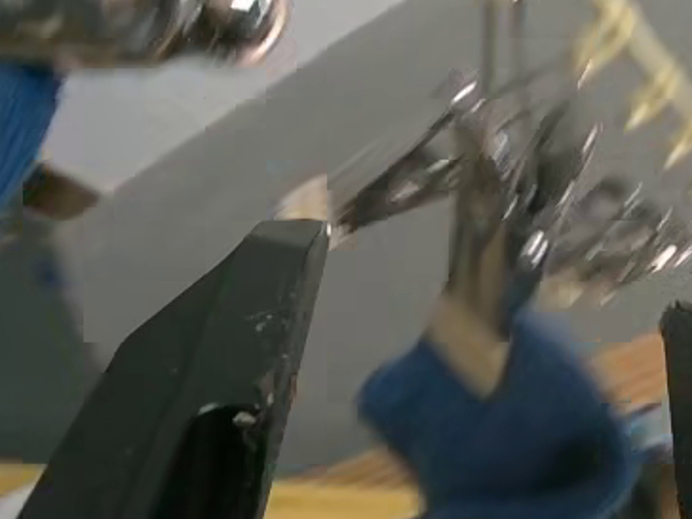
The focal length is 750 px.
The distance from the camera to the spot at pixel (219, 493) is 7 centimetres.
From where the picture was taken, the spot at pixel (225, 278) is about 8 centimetres away.
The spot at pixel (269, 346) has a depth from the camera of 7 centimetres.
